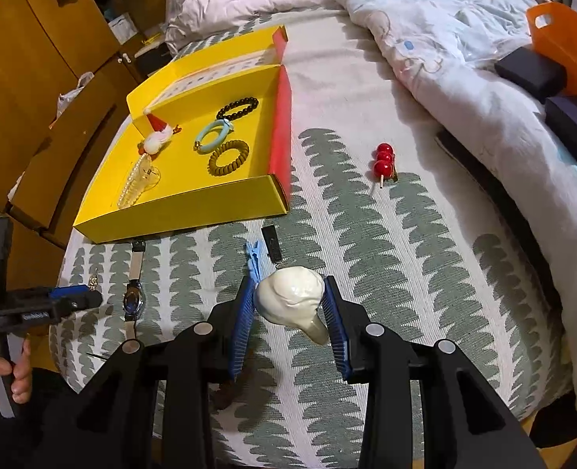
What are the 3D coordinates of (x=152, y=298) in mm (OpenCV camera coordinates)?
(-160, 77, 254)

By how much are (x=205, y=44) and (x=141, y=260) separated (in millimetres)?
804

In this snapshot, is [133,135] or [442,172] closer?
[442,172]

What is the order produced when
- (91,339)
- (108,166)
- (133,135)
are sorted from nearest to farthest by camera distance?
(91,339) < (108,166) < (133,135)

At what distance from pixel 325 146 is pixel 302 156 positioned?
31mm

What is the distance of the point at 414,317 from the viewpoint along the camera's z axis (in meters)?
0.178

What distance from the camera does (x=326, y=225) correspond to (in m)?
0.231

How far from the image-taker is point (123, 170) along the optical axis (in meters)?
0.376

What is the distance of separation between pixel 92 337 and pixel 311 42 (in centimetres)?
70.6

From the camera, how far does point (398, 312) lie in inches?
7.22

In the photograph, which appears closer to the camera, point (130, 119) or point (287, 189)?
point (287, 189)

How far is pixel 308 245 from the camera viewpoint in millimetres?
227

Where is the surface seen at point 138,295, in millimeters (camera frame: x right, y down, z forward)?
(-186, 78, 258)

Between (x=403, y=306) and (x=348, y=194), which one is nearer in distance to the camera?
(x=403, y=306)

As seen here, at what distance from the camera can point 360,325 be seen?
8.5 cm

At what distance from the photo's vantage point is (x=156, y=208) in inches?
9.16

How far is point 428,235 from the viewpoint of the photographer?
207mm

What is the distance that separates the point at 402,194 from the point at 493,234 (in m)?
0.115

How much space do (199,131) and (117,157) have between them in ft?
0.573

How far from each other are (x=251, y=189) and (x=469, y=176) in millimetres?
251

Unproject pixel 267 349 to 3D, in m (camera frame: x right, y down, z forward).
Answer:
(-0.019, 0.101, 0.200)

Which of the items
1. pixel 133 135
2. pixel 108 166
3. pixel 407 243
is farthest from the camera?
pixel 133 135

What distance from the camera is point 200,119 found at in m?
0.391
